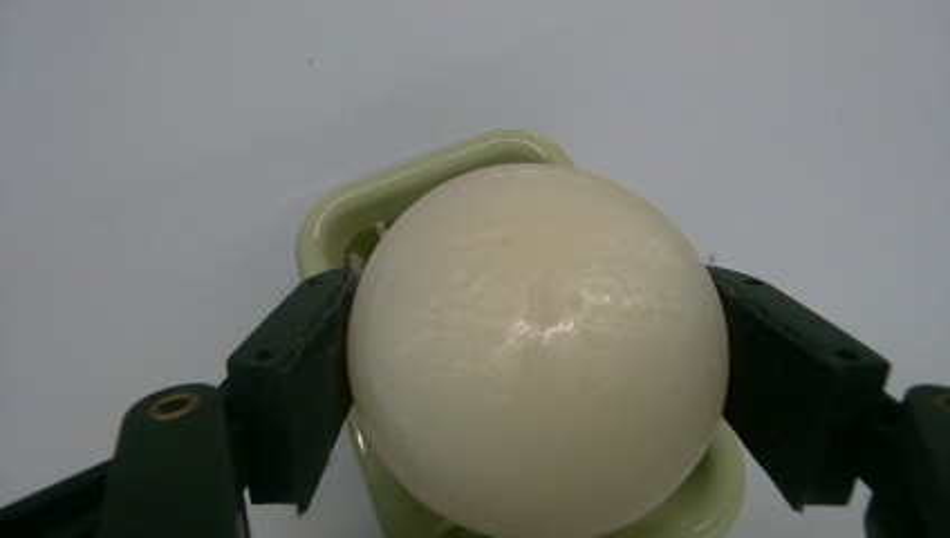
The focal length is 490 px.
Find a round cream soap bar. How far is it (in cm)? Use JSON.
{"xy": [538, 353], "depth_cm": 7.1}
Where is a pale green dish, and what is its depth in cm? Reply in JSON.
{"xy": [350, 218], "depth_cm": 14.3}
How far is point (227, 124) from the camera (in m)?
0.19
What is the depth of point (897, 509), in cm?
6.2
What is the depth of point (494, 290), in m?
0.07
